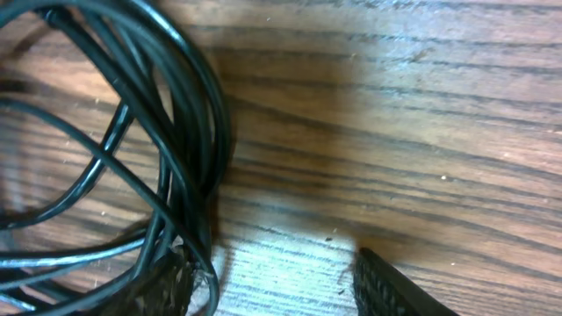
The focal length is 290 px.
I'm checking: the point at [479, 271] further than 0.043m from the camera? yes
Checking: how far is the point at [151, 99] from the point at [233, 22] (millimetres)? Somewhere around 35mm.
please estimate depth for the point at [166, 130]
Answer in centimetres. It's 9.0cm away.
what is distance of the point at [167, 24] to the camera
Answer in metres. 0.083m.
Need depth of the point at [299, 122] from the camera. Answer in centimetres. 8.9cm from the camera.
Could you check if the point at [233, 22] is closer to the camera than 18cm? yes
